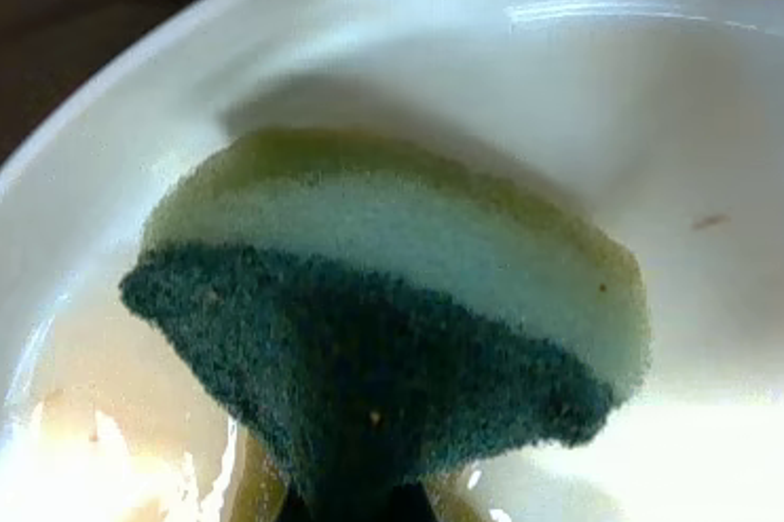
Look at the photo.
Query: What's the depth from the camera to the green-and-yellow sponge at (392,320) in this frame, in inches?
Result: ~3.0in
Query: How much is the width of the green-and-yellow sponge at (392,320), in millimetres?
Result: ~52mm
